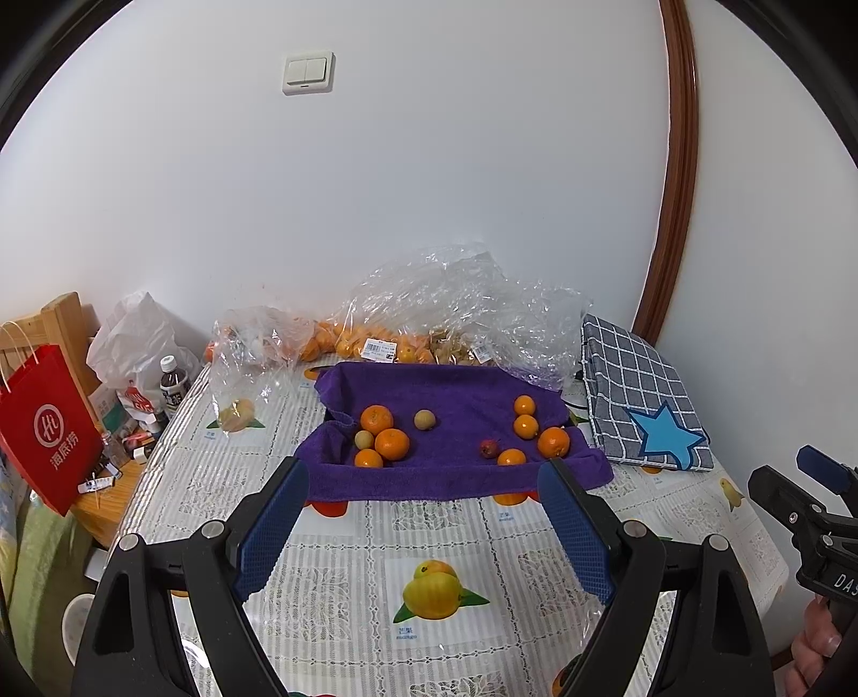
the glossy round orange near [391, 444] distance from the blue star near [665, 436] (m): 0.43
the purple towel near [469, 400] distance from the red fruit near [489, 449] (m): 0.11
estimated width of the glossy round orange near [391, 444] (m): 0.04
depth at the glossy round orange near [391, 444] (m): 0.37
